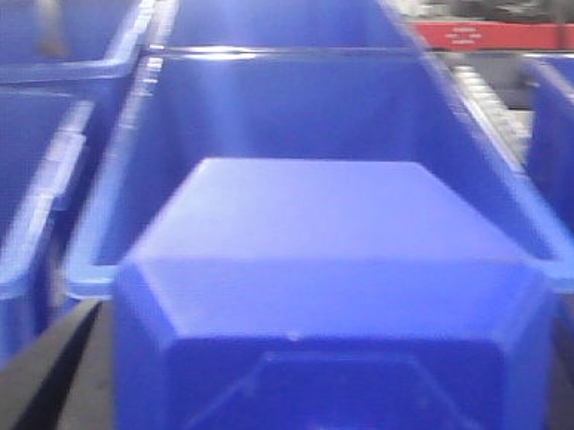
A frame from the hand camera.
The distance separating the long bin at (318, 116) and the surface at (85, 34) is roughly four hundred one millimetres.
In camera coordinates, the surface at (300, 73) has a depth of eight hundred sixty-nine millimetres.
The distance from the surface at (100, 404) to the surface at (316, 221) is thirty-six millimetres.
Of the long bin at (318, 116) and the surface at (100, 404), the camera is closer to the surface at (100, 404).
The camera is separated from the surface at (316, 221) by ninety-six millimetres.
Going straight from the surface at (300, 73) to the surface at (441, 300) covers eight hundred fourteen millimetres.
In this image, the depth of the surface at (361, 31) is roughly one thousand two hundred thirty-nine millimetres.
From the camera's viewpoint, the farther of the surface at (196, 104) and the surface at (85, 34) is the surface at (85, 34).
